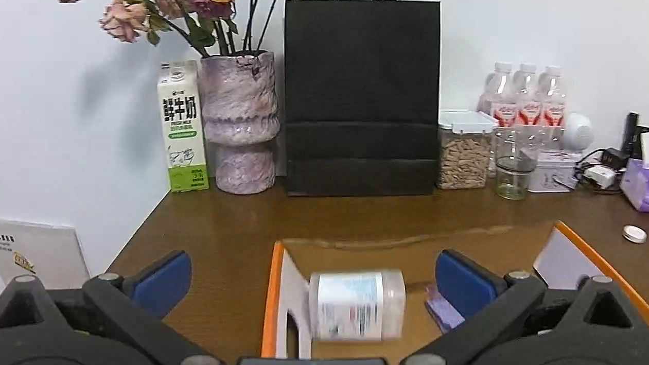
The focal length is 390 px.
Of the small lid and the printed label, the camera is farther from the small lid.
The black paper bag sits 61.8 centimetres from the camera.
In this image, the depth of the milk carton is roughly 65.4 centimetres.
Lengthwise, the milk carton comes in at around 23.7 centimetres.
